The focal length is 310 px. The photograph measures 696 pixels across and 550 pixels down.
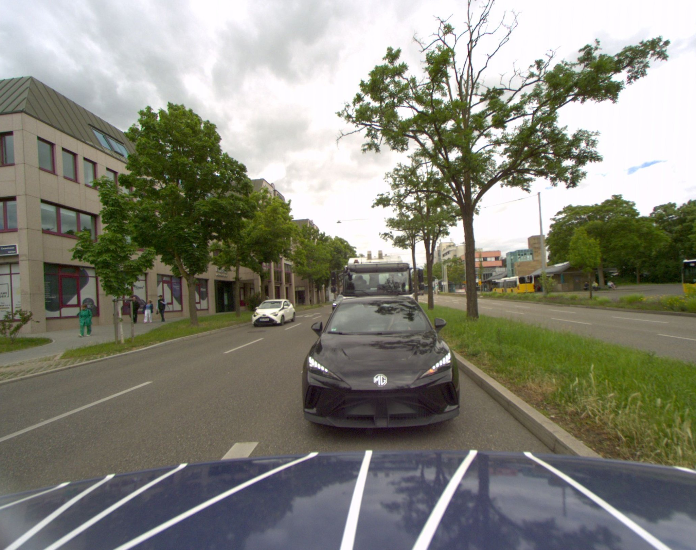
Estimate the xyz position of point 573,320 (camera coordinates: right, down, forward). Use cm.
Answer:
(1115, 222, 1428)

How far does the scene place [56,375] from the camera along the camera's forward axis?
7557mm

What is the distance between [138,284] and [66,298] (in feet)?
32.2

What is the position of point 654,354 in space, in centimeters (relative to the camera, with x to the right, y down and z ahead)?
(705, 183, 647)

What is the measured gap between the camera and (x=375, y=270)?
946 centimetres

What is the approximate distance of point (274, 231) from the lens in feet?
75.3

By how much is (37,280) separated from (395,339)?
20.2 meters

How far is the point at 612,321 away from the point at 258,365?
15557 millimetres

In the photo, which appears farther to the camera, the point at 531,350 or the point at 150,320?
the point at 150,320

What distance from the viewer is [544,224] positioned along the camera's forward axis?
30048 mm

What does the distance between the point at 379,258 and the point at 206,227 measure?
10.8 m

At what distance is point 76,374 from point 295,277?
3831 centimetres

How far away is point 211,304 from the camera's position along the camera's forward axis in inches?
1229

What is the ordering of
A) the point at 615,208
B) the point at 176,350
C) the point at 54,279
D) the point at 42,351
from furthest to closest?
the point at 615,208 > the point at 54,279 > the point at 42,351 > the point at 176,350

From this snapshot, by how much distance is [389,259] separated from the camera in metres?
12.4

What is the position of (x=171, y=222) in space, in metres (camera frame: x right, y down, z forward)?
(-8.89, -2.62, 16.72)

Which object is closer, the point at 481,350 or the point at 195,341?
the point at 481,350

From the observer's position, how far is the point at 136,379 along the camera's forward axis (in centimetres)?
701

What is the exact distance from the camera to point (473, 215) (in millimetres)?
11526

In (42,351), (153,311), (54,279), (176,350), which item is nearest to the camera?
(176,350)

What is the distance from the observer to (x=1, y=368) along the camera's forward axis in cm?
987

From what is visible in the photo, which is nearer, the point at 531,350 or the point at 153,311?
the point at 531,350

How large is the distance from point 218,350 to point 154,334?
7.28 m
